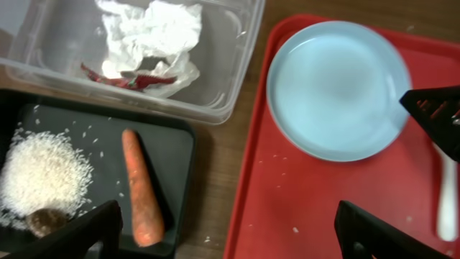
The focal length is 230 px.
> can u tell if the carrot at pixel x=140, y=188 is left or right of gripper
left
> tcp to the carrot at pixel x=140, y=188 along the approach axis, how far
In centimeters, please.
15.0
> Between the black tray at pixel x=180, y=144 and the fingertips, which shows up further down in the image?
The fingertips.
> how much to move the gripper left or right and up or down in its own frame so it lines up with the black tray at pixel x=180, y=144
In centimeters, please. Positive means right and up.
-6.7, -8.3
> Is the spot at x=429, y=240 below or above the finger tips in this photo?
Below.
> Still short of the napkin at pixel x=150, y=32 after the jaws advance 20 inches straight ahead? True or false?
False.
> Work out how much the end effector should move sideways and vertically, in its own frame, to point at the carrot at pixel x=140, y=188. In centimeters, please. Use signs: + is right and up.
-10.8, -11.4
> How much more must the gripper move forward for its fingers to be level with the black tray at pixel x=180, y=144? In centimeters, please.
20.3
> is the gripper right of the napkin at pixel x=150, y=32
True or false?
True.
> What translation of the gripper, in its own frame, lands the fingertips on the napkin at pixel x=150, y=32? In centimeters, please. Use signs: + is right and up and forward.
-10.4, 5.3, 25.7
